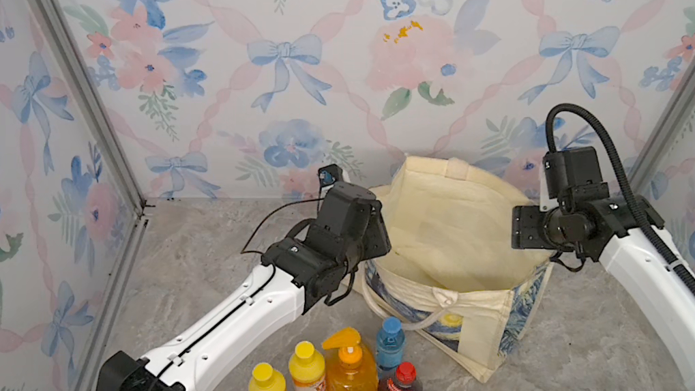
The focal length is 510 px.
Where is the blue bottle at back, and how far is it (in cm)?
(390, 344), 85.9 cm
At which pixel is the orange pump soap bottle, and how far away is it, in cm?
(352, 377), 79.1 cm
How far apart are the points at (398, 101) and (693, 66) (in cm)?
57.0
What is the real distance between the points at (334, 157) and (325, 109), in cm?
13.7
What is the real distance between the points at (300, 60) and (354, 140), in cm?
21.7
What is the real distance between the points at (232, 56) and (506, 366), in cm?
79.4
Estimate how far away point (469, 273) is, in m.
1.030
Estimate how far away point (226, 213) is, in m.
1.216
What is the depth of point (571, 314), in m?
1.044
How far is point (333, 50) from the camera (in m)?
0.983
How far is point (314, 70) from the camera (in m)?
1.016
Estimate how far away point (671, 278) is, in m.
0.523
